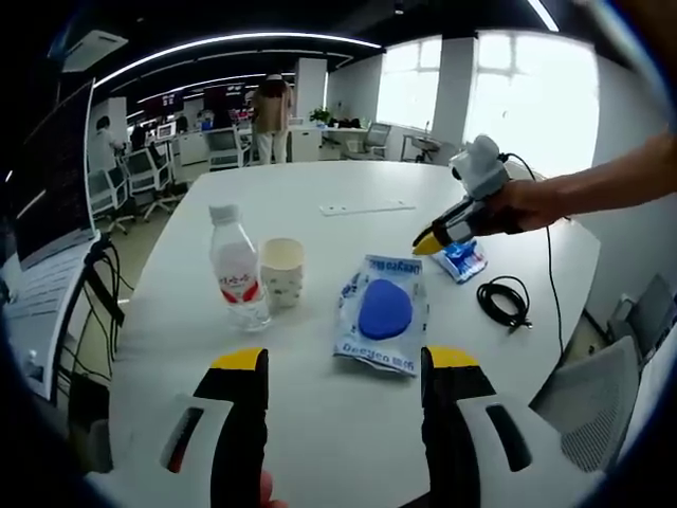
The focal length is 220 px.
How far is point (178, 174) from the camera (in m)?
3.41
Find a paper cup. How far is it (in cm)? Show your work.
Location: (280, 253)
Opposite edges: (282, 238), (282, 307)
Size in pixels = 307 - 238 = 69 px
Actual size ≈ 9.7 cm
Depth = focal length * actual size / size in pixels = 220 * 9.7 / 69 = 30.9 cm
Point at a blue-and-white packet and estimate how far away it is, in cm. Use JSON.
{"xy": [396, 354], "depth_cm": 25.1}
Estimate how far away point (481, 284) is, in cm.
37.9
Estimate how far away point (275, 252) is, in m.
0.29
